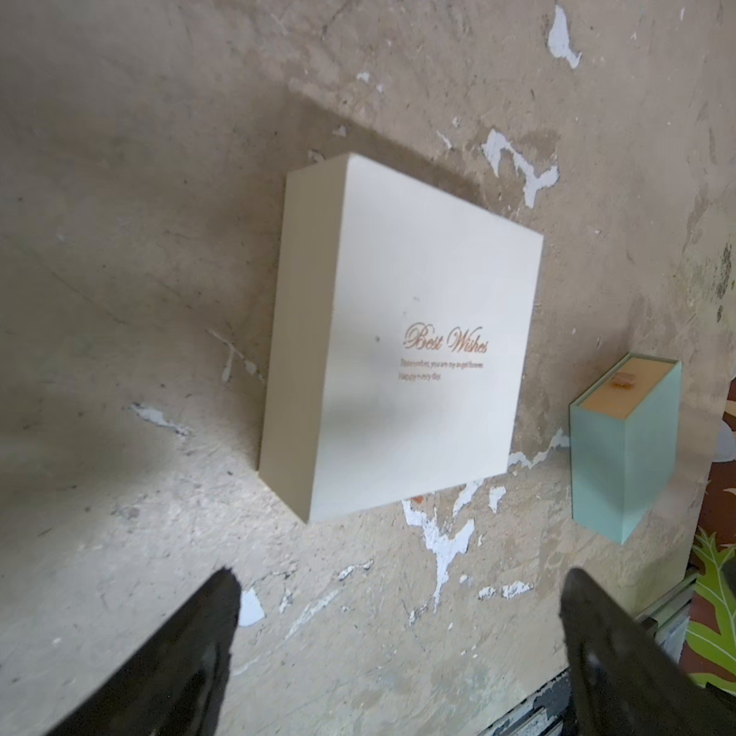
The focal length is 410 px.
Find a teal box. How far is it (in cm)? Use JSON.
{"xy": [624, 422], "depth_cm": 24.6}
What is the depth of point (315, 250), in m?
0.11
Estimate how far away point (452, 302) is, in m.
0.13
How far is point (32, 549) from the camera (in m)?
0.10
